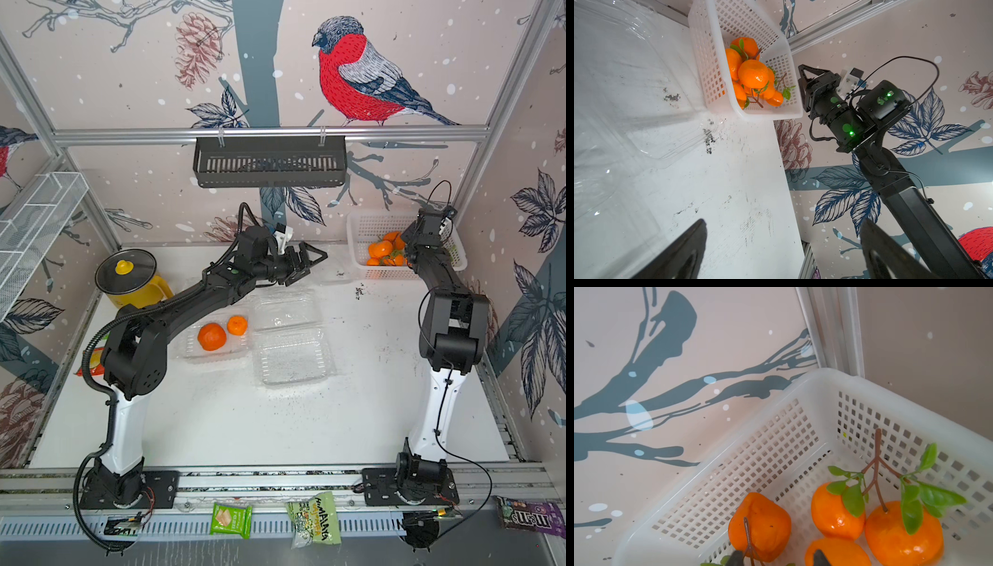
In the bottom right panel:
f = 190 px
[INFO] axial distance tip to the white perforated plastic basket located at 828,381: 0.18 metres
[INFO] Wrist camera up/down from the tool axis toward the white perforated plastic basket located at 828,381: up
[INFO] the white perforated plastic basket located at 828,381 side relative to gripper (left/right): right
